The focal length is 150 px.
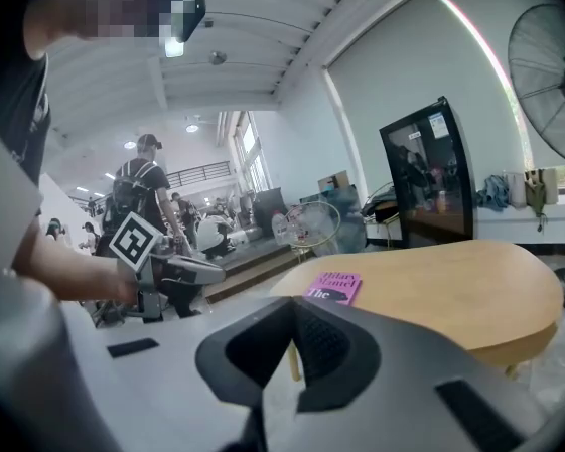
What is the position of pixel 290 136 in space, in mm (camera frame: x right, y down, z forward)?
(129, -1617, 2478)

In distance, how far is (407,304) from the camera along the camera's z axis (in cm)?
29.7

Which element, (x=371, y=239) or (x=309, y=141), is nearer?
(x=371, y=239)

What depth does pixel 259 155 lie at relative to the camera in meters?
4.506

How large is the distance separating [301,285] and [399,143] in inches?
32.30

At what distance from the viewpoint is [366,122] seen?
4.641 ft

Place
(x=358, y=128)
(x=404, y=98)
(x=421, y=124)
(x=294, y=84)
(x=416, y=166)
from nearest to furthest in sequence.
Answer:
(x=421, y=124) → (x=416, y=166) → (x=404, y=98) → (x=358, y=128) → (x=294, y=84)

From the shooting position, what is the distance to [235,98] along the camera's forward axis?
2057mm

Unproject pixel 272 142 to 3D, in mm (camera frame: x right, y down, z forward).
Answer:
(-244, -1870, 3124)

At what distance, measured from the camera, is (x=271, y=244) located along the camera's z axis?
7.998 feet

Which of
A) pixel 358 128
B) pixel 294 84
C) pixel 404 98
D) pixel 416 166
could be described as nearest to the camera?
pixel 416 166

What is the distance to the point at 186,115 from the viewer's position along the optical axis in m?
1.867

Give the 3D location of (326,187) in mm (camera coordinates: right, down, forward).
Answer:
(584, -508, 1913)

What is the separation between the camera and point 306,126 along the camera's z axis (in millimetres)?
2055

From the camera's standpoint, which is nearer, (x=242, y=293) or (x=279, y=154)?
(x=242, y=293)

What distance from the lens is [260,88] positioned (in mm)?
2108

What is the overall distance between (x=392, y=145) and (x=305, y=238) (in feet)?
4.905

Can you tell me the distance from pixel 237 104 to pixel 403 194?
276.5cm

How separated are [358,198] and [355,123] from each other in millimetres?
973

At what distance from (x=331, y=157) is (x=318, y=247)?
3.967 feet

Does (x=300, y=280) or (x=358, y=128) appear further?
(x=358, y=128)

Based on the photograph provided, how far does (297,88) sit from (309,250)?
253.2 centimetres

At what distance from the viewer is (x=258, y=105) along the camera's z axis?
2259mm
